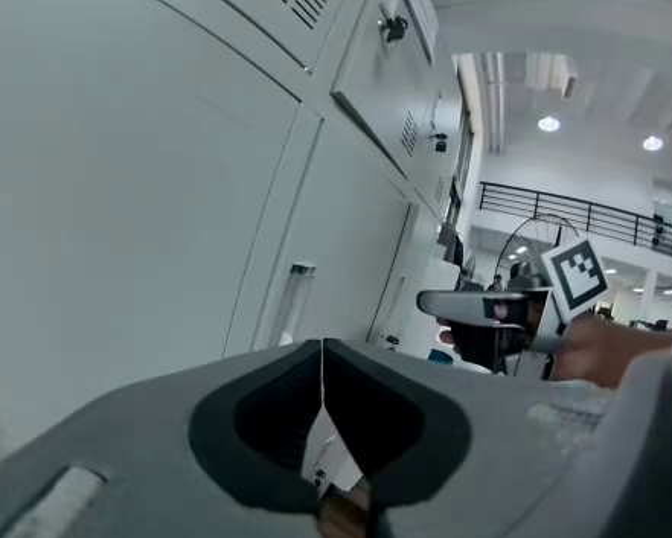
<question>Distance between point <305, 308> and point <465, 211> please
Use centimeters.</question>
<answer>Approx. 580.4 centimeters</answer>
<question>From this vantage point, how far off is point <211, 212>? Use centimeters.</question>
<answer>Approx. 14.9 centimeters</answer>
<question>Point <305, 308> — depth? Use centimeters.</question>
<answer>Approx. 27.4 centimeters</answer>
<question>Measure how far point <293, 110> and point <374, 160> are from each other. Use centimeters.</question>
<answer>Approx. 15.4 centimeters</answer>
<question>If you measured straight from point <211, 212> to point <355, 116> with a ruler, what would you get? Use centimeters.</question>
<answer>Approx. 19.6 centimeters</answer>
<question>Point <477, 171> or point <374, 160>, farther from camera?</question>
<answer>Point <477, 171></answer>
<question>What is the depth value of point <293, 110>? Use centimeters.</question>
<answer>Approx. 16.9 centimeters</answer>
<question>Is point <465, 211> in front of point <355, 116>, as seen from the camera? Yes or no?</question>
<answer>No</answer>
